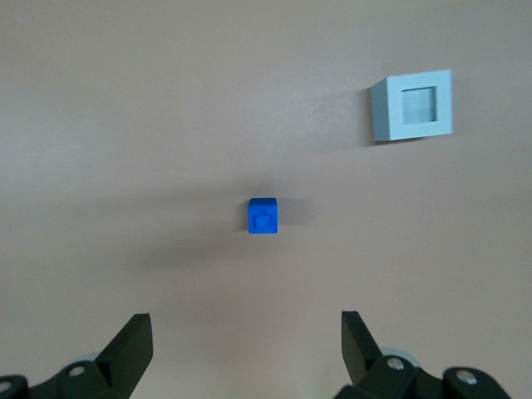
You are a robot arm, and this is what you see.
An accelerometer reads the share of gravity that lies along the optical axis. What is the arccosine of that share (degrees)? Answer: 9 degrees
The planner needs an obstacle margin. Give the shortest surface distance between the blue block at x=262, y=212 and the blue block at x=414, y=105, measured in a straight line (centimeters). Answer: 19 centimetres
